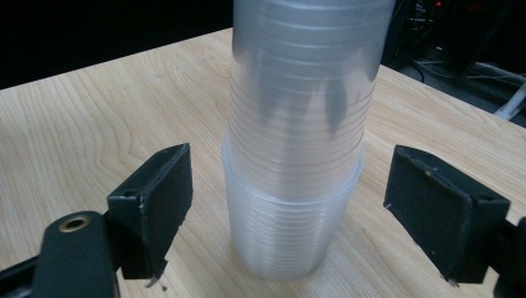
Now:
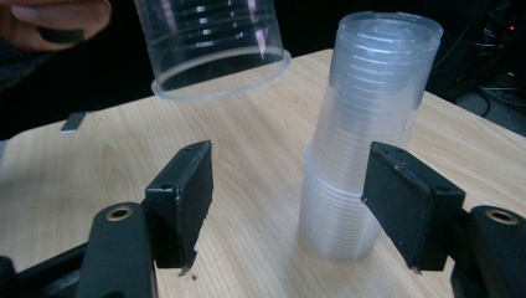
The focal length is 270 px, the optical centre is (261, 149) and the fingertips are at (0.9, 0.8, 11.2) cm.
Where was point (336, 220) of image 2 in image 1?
[274, 237]
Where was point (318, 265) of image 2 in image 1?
[258, 288]
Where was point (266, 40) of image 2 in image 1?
out of view
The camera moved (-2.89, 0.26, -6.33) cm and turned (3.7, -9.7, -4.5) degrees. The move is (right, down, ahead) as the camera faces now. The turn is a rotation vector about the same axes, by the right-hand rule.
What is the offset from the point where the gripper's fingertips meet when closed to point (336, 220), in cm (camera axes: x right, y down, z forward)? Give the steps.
Same point in image 1: (274, 237)
Lens distortion: small
Without the rotation = (274, 237) rotated by (-3.7, 9.7, 4.5) degrees = (313, 261)
Disparity in y = 261 − 220 = 41 px
Pixels from centre = 261 − 149 = 112 px
Depth = (focal length × move down − pixels from centre × move ahead) ÷ disparity = (270 × 0.26 − 112 × (-6.33)) ÷ 41 = (70.2 − (-708.96)) ÷ 41 = 779.16 ÷ 41 = 19.0 cm
Right of the camera = (x − centre x) × depth ÷ focal length = (336 − 261) × 19.0 ÷ 270 = 5.3 cm
Down from the camera = (y − centre y) × depth ÷ focal length = (220 − 149) × 19.0 ÷ 270 = 5.0 cm
Offset = (right, down, depth) − fingertips = (5.3, 5.0, 19.0) − (0.9, 0.8, 11.2) = (4.4, 4.2, 7.8) cm
Is that point where the fingertips would close? no
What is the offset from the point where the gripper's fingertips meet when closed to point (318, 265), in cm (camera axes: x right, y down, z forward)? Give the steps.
Same point in image 1: (258, 288)
Lens distortion: small
Without the rotation = (258, 288) rotated by (-3.7, 9.7, 4.5) degrees = (293, 313)
Disparity in y = 313 − 265 = 48 px
Pixels from centre = 313 − 149 = 164 px
Depth = (focal length × move down − pixels from centre × move ahead) ÷ disparity = (270 × 0.26 − 164 × (-6.33)) ÷ 48 = (70.2 − (-1038.12)) ÷ 48 = 1108.32 ÷ 48 = 23.1 cm
Right of the camera = (x − centre x) × depth ÷ focal length = (318 − 261) × 23.1 ÷ 270 = 4.9 cm
Down from the camera = (y − centre y) × depth ÷ focal length = (265 − 149) × 23.1 ÷ 270 = 9.9 cm
Offset = (right, down, depth) − fingertips = (4.9, 9.9, 23.1) − (0.9, 0.8, 11.2) = (4.0, 9.1, 11.9) cm
Is that point where the fingertips would close? no
